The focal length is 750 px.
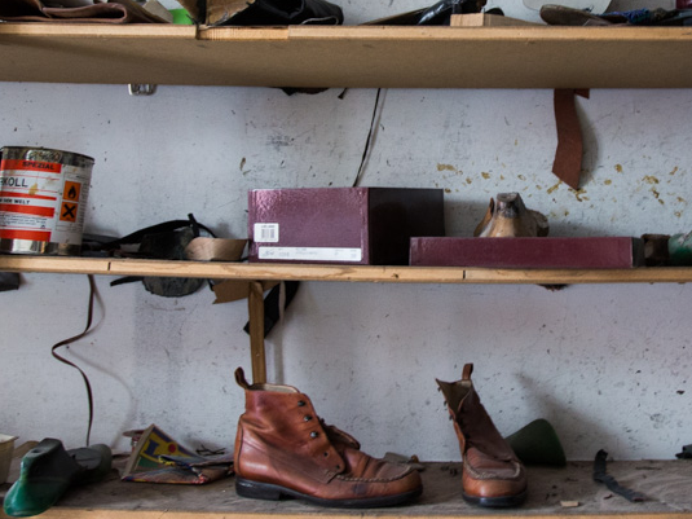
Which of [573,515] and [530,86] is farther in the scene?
[530,86]

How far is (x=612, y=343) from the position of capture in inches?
69.5

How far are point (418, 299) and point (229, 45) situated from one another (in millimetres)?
745

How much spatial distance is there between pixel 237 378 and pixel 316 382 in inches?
14.1

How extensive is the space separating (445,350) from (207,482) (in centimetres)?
60

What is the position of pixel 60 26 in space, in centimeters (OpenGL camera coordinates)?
(-51, 43, -145)

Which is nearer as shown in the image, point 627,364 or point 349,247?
point 349,247

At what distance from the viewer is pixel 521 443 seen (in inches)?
67.2

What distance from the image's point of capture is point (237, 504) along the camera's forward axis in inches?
59.8

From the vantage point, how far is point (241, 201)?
1883 mm

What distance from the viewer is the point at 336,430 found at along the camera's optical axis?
1576mm

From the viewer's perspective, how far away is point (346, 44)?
1414mm

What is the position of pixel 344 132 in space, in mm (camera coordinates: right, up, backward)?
(2, 310, -1837)

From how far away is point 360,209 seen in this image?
142 centimetres

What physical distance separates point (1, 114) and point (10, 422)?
0.75 meters

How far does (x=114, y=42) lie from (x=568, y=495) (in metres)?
1.26

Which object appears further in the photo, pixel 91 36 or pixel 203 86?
pixel 203 86

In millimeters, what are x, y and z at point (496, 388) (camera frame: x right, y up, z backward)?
(368, -313, -1810)

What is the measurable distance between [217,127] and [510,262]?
0.89 metres

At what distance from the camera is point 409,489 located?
4.78 ft

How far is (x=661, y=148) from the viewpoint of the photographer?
171 cm
